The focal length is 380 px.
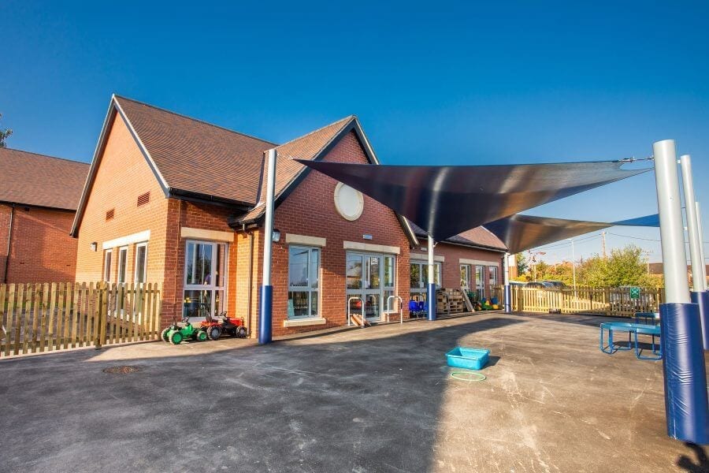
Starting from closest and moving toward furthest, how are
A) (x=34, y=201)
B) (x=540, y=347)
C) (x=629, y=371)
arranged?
(x=629, y=371), (x=540, y=347), (x=34, y=201)

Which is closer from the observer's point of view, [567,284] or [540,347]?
[540,347]

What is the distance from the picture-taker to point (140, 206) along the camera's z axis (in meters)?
11.5

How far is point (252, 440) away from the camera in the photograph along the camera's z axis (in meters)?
3.74

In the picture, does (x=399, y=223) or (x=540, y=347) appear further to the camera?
(x=399, y=223)

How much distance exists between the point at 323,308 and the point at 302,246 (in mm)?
2065

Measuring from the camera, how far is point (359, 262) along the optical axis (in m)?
13.4

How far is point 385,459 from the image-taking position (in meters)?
3.35

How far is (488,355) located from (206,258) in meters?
7.72

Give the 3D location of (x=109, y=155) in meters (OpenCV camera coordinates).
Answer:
(-9.51, -3.13, 14.60)

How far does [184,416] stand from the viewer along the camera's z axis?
4.37m

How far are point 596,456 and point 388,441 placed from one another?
1.90m

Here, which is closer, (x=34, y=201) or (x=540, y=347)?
(x=540, y=347)

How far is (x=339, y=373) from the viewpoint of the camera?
642 cm

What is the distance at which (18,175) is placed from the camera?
20.7m

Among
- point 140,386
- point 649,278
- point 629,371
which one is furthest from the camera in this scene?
point 649,278

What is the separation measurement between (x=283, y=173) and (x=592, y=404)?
9686 mm

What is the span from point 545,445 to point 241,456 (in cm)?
290

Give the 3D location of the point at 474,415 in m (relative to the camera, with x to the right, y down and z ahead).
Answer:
(1.42, 2.11, 4.45)

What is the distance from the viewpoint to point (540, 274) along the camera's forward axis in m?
49.1

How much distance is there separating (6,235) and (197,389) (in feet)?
65.0

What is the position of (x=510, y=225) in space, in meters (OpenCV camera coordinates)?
(6.05, -0.44, 14.65)

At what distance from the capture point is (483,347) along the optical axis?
29.6 feet
